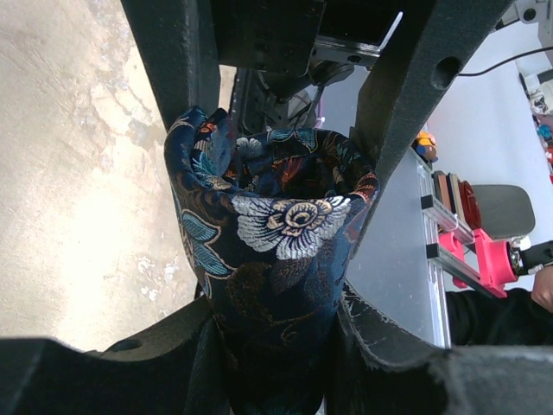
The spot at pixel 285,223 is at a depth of 7.7 centimeters.
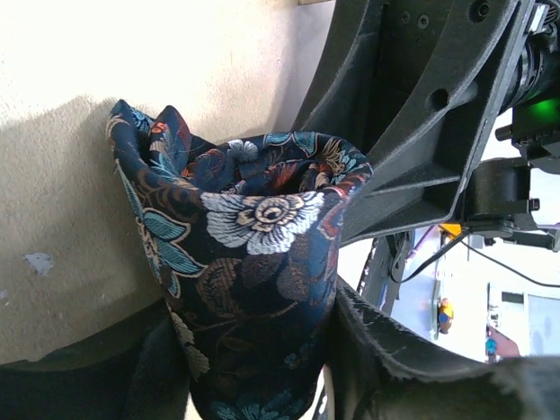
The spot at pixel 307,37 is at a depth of 23.6 centimeters.
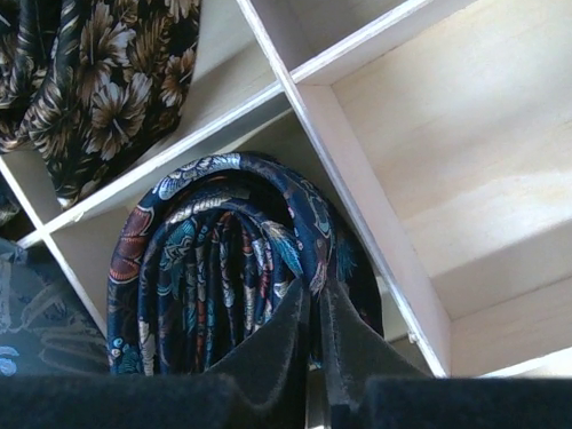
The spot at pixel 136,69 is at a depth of 17.0 centimeters.
